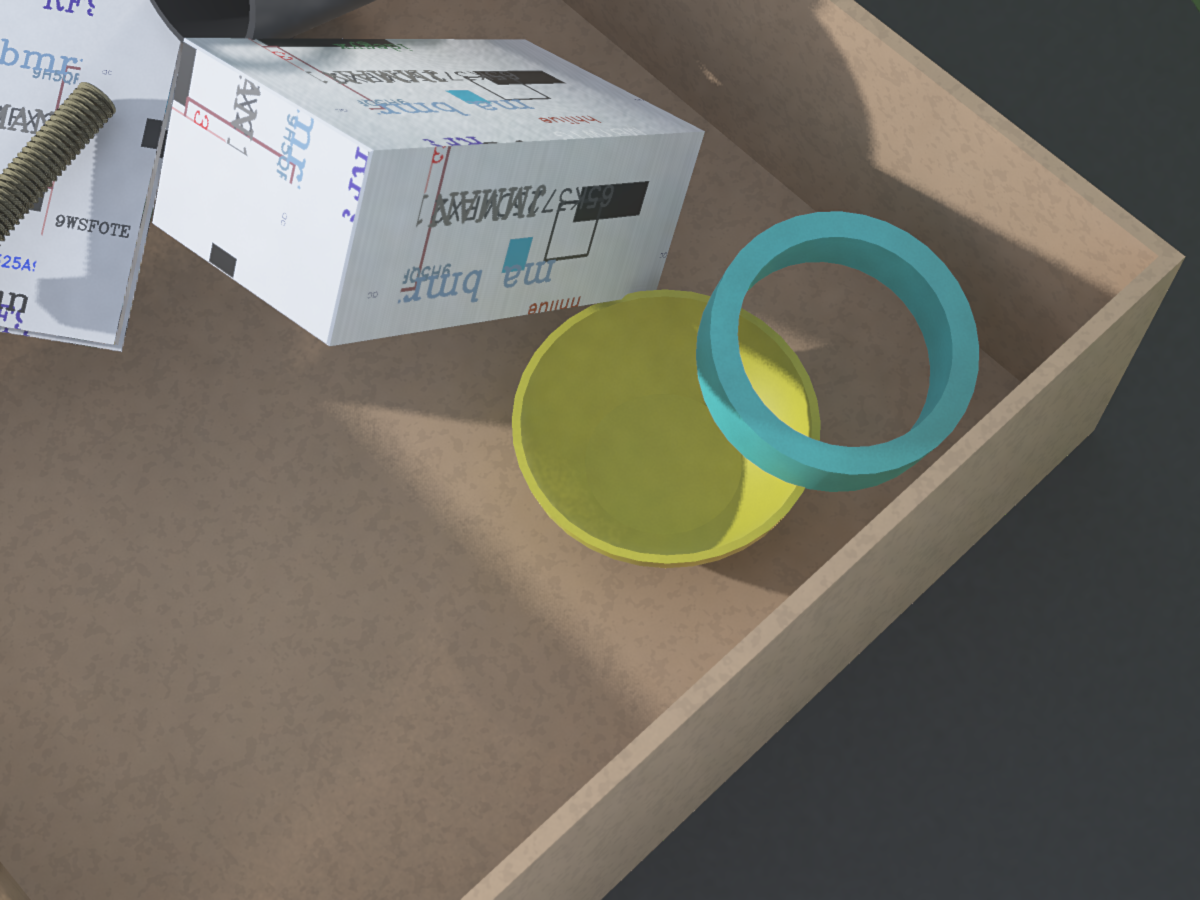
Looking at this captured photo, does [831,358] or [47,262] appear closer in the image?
[47,262]

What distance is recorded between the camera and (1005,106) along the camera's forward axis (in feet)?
2.46

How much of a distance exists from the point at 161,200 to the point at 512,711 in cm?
21.0

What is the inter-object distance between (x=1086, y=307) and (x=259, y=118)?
0.937 feet

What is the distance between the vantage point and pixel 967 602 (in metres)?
0.65

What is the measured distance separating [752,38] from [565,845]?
32.2cm

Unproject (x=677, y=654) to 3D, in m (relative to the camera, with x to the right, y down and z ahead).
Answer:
(0.027, 0.072, 0.639)

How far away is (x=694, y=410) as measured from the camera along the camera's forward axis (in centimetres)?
67.8

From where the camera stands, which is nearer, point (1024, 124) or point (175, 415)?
point (175, 415)

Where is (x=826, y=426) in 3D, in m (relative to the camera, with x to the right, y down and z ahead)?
(0.085, -0.009, 0.680)

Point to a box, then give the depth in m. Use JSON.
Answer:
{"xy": [417, 180], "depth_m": 0.551}

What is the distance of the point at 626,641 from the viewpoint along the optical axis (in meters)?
0.64

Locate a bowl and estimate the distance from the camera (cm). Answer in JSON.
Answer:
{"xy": [652, 432], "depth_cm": 67.4}

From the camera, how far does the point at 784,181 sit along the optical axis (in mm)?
727

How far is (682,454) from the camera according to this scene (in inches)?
26.38

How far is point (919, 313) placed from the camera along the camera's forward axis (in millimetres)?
647

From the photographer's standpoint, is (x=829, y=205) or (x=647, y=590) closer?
(x=647, y=590)

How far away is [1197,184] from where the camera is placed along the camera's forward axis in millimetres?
732

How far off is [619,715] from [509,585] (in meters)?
0.06
